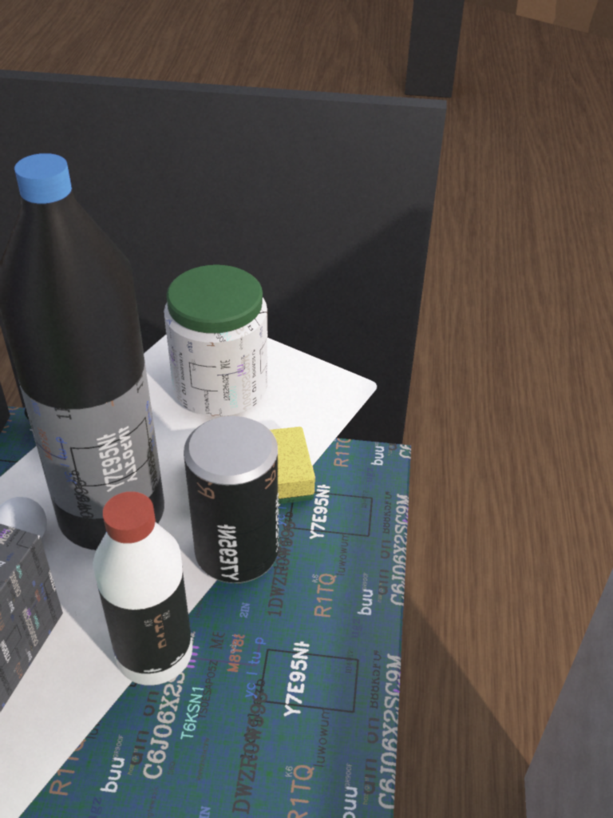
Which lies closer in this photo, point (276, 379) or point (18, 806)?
point (18, 806)

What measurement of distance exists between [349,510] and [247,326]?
178 mm

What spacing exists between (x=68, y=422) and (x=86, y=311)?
3.69 inches

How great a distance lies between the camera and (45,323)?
55.6 centimetres

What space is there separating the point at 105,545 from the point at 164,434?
26.0cm

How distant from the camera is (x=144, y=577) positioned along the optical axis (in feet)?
1.816

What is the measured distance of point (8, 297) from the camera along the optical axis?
0.558 m

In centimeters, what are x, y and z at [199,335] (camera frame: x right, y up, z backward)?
(-9.0, 6.2, -75.8)

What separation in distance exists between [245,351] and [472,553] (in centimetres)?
85.8

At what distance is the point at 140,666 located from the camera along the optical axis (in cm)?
61.4

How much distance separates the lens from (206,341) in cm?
75.7

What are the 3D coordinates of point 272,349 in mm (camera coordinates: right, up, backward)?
(-34, 59, -895)

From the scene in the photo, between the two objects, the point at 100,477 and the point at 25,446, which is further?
the point at 25,446

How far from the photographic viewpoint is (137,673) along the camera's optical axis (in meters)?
0.621

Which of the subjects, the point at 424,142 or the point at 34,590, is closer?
the point at 34,590

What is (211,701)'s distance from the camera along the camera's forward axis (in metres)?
0.623

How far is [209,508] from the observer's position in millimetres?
633
